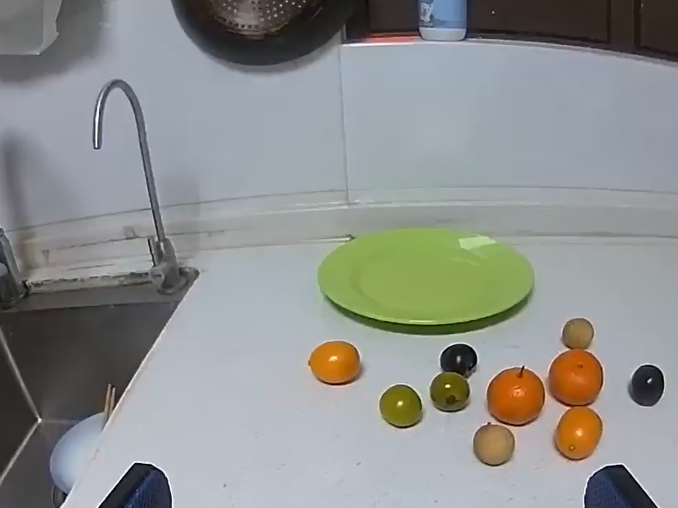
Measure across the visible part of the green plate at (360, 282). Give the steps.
Actual size ≈ 21.7 cm
Edges: (316, 280), (535, 280)
Apparent size = 535 - 316 = 219 px
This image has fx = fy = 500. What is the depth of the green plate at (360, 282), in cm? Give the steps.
Depth = focal length · actual size / apparent size = 500 · 21.7 / 219 = 49.5 cm
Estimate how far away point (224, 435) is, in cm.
33.6
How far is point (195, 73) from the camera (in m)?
0.533
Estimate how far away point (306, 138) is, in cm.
58.4
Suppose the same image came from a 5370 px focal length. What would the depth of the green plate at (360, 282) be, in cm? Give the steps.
Depth = focal length · actual size / apparent size = 5370 · 21.7 / 219 = 532.1 cm
